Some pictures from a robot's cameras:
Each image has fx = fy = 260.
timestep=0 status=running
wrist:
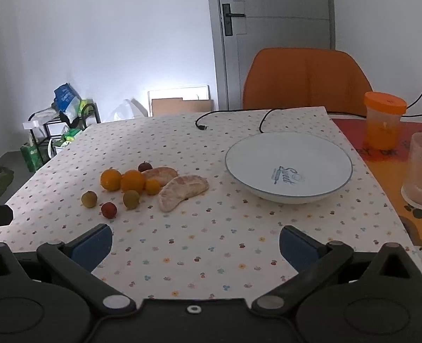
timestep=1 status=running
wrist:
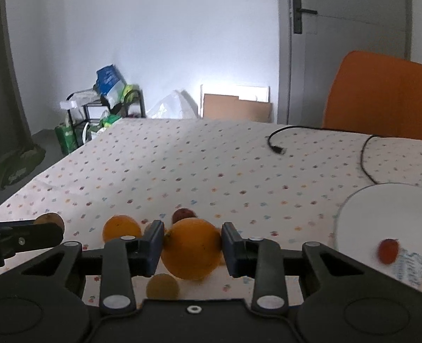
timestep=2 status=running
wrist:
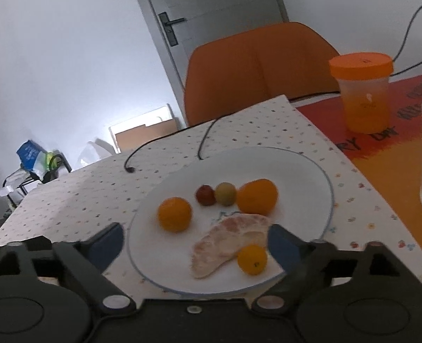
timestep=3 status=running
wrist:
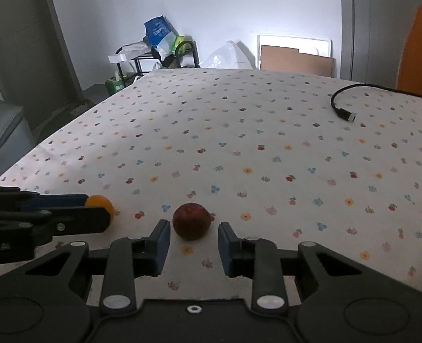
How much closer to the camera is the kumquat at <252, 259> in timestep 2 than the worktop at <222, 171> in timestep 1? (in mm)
164 mm

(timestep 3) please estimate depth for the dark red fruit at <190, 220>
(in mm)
174 mm

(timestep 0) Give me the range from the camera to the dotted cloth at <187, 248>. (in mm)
317 mm

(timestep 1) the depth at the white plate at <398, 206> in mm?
246 mm

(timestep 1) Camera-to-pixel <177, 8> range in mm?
1500 mm

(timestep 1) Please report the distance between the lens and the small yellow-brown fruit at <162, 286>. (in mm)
194 mm

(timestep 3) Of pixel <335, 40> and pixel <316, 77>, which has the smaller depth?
Pixel <316, 77>

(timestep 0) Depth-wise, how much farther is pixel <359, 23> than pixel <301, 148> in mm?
704 mm

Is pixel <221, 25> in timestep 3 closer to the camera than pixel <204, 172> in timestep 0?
No

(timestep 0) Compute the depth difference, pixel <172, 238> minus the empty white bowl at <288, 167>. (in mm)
-116 mm

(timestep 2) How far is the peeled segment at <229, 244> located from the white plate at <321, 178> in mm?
108 mm

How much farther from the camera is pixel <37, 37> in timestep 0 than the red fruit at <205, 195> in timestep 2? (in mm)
1363 mm

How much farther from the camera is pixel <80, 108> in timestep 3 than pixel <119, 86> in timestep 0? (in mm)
358 mm

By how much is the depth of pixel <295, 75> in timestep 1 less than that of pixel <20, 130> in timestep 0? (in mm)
634 mm

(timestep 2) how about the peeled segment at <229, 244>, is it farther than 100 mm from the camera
Yes

